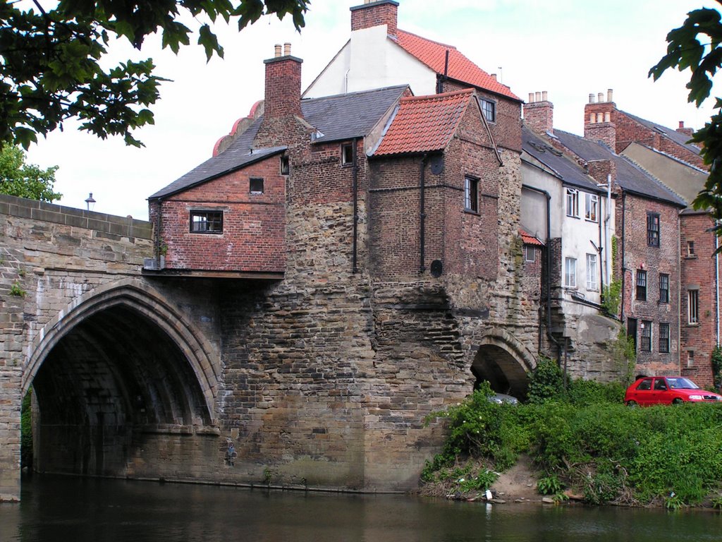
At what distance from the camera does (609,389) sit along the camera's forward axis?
35.2 m

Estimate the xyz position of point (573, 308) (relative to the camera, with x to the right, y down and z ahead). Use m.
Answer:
(6.81, 1.19, 35.16)

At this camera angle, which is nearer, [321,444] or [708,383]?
[321,444]

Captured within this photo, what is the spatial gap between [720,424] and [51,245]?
16876 mm

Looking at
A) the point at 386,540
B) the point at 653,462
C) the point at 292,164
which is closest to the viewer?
the point at 386,540

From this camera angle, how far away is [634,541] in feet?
66.0

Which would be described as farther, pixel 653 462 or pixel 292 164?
pixel 292 164

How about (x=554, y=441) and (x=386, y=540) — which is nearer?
(x=386, y=540)

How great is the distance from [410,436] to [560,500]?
4.18 meters

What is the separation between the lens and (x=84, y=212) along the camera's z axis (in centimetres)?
2717

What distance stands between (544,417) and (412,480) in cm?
370

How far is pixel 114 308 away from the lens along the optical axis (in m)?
28.9

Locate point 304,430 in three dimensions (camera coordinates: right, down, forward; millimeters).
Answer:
(-1478, 4210, 28953)

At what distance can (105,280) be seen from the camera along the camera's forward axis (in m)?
27.7

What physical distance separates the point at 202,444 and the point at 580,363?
40.6 ft

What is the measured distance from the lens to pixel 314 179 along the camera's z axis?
97.3 feet

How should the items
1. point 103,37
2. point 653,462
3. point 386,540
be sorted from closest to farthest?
point 103,37
point 386,540
point 653,462

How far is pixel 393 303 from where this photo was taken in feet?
94.1

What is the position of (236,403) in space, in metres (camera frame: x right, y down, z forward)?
(-3.43, 3.64, 30.27)

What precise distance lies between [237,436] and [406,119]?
980 centimetres

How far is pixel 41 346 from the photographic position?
26125 millimetres

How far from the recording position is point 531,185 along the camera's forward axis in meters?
35.1

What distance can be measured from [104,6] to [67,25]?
1.97m
